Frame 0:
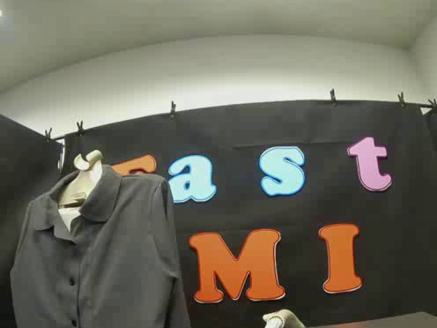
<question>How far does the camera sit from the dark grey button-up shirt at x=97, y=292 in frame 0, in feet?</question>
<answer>1.6</answer>
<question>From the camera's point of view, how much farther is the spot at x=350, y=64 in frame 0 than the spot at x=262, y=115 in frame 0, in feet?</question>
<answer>2.3</answer>
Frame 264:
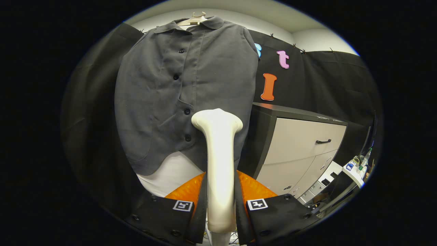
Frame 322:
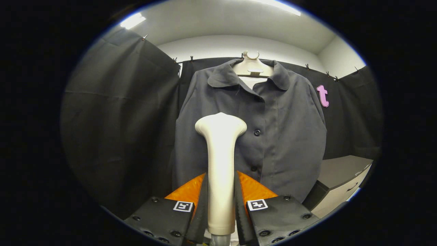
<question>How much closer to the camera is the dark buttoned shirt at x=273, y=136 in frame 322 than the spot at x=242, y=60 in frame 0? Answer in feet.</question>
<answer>6.4</answer>
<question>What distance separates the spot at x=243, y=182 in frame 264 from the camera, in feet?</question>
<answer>0.4</answer>
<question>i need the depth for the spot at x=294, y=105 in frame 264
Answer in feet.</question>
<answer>3.6</answer>
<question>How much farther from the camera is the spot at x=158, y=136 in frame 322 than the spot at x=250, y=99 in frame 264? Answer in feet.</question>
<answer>1.6</answer>
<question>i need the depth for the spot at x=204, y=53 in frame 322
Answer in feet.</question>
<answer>4.9</answer>
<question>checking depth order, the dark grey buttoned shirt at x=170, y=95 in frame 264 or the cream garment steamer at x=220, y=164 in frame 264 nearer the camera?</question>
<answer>cream garment steamer</answer>
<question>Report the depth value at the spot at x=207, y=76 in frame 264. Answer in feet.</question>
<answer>0.9</answer>
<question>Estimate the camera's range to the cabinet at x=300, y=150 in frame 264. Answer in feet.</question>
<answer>1.0</answer>
